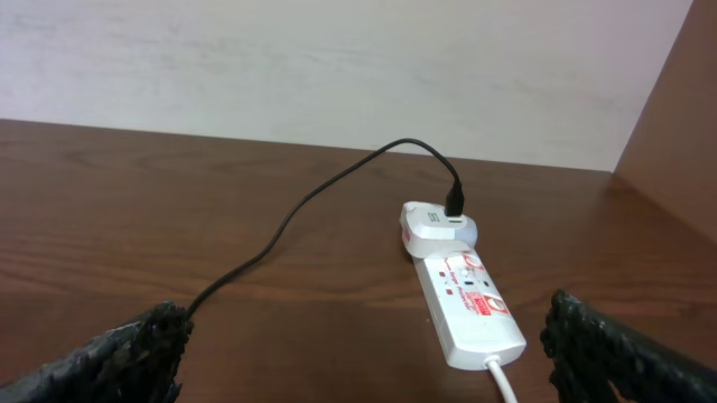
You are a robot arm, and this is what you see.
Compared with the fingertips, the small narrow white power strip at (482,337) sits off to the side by 9.5 centimeters right.
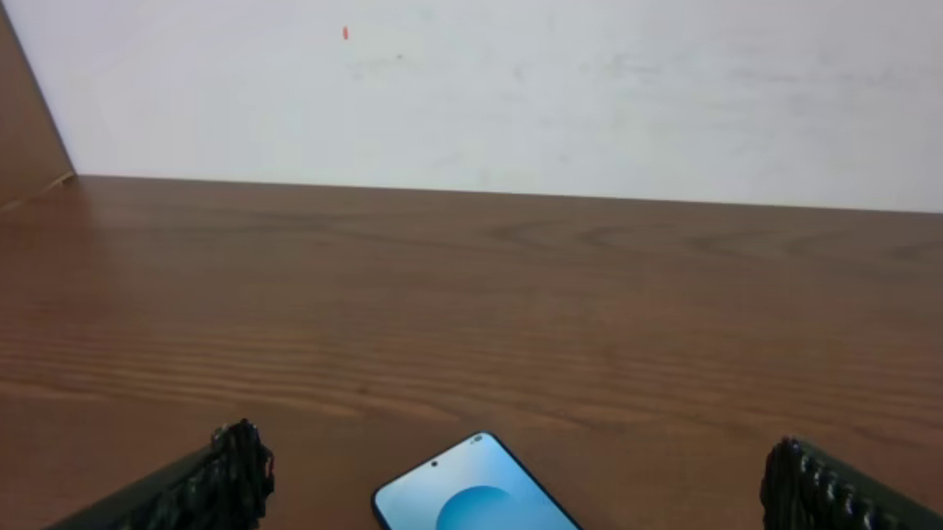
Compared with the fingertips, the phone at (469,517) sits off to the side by 2.1 centimeters left.
